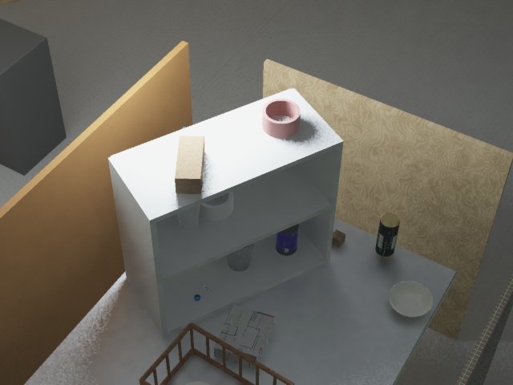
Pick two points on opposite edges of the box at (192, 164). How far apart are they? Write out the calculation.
Physical size ~ 6.0 cm
Edge pixels: (176, 163), (203, 166)
Size in pixels = sqrt((203 - 176)**2 + (166 - 163)**2) = 27 px
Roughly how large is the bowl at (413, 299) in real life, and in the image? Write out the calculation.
Physical size ~ 11.4 cm
Edge pixels: (389, 299), (432, 299)
Size in pixels = 432 - 389 = 43 px
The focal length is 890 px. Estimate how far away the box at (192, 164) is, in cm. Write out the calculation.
Distance from the camera = focal length * physical size / size in pixels = 890 * 6.0 / 27 = 197.8 cm
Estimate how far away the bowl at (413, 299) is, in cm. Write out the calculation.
Distance from the camera = focal length * physical size / size in pixels = 890 * 11.4 / 43 = 236.0 cm
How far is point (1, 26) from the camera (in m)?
3.452
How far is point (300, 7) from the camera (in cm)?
446.0
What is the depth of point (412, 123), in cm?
257.9
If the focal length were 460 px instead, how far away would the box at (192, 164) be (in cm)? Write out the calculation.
Distance from the camera = focal length * physical size / size in pixels = 460 * 6.0 / 27 = 102.2 cm
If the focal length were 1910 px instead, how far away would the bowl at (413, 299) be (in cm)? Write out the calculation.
Distance from the camera = focal length * physical size / size in pixels = 1910 * 11.4 / 43 = 506.4 cm
